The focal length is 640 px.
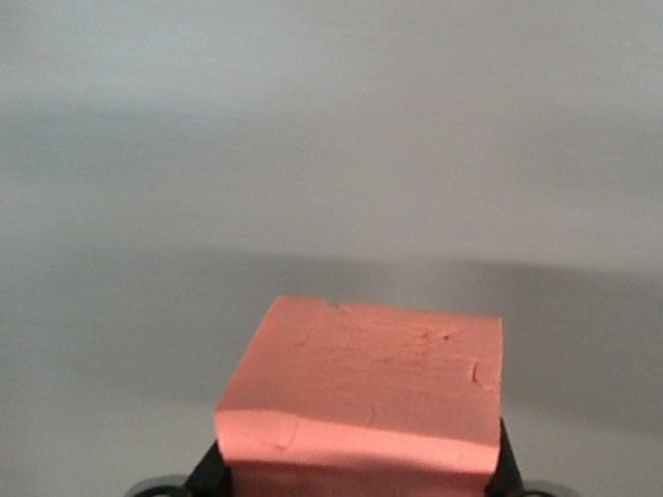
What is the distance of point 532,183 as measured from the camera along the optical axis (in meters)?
0.249

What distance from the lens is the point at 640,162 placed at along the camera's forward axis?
0.237 meters

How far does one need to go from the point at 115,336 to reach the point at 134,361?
1.4 cm

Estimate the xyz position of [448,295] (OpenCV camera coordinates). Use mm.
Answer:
(50, 20, 268)

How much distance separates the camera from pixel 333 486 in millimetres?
129

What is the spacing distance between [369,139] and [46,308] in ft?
0.571

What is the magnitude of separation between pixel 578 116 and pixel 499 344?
124 mm

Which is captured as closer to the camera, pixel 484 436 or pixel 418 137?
pixel 484 436

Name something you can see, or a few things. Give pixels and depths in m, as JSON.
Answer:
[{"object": "orange block", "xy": [367, 371], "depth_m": 0.144}]

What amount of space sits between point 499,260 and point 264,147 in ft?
0.358

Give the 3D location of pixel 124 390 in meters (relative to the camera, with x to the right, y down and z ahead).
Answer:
(-0.097, 0.067, 0.317)

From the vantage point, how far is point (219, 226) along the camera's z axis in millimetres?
285

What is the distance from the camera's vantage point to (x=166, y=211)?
28.9 cm

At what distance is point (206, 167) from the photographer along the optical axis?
0.280 meters

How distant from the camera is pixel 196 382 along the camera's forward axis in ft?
1.005

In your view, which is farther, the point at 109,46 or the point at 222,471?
the point at 109,46

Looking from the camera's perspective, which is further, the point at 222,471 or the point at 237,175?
the point at 237,175

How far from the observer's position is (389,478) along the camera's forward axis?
0.126 m
